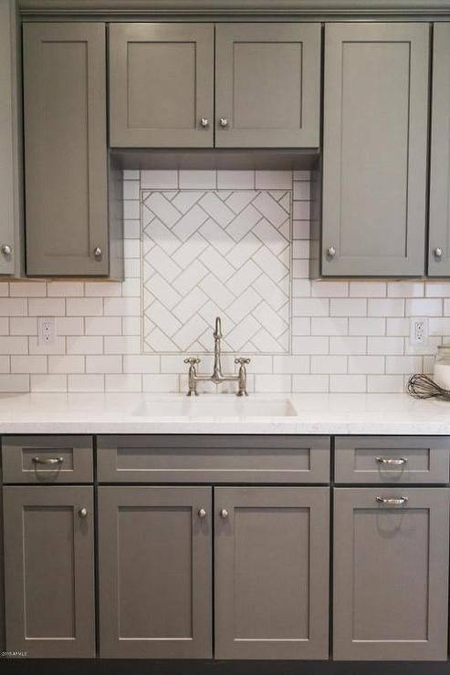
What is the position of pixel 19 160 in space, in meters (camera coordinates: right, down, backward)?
(-0.80, -0.69, -2.10)

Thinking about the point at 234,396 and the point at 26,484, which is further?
the point at 234,396

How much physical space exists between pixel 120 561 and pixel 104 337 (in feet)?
3.31

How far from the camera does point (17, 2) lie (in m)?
2.07

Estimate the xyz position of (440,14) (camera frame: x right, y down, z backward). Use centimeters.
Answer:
(83, -125, -209)

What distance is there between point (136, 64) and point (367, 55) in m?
0.89

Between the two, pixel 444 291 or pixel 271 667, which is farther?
pixel 444 291

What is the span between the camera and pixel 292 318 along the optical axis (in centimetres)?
250

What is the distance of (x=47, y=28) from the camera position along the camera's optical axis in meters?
2.09

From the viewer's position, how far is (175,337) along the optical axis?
2508mm

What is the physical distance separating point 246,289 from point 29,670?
1.73m

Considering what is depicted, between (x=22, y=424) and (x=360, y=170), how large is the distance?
5.23ft

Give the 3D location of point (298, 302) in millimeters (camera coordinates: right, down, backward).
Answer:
(341, -162, -2498)

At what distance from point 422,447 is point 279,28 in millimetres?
1657

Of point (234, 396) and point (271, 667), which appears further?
point (234, 396)

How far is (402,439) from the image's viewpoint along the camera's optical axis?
6.24 feet

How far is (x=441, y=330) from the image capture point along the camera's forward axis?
98.8 inches

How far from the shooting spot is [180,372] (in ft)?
8.25

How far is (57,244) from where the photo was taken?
7.06 feet

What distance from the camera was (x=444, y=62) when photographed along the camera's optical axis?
2096mm

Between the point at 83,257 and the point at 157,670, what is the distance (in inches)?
62.1
